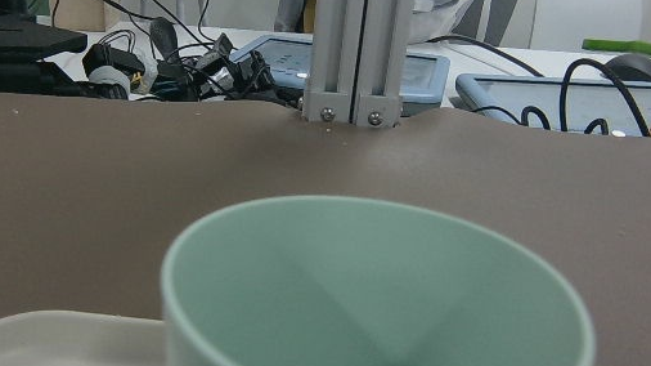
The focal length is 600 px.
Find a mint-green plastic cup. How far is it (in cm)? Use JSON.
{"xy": [344, 327], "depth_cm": 16.3}
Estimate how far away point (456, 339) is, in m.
0.15
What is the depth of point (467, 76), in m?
0.83
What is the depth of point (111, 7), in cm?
104.9
